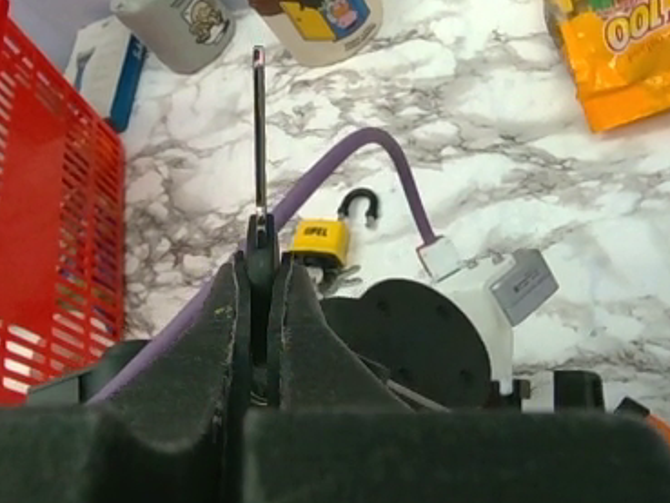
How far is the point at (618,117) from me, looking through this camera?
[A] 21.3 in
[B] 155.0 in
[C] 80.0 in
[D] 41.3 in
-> A
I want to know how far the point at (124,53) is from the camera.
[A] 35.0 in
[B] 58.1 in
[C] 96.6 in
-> A
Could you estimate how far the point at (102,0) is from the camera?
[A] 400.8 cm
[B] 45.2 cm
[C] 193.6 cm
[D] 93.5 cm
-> D
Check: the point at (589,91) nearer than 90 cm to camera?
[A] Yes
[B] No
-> A
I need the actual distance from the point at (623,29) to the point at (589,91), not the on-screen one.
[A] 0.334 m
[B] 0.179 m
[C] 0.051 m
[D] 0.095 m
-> C
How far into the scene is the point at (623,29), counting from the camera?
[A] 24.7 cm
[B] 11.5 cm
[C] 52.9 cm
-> C
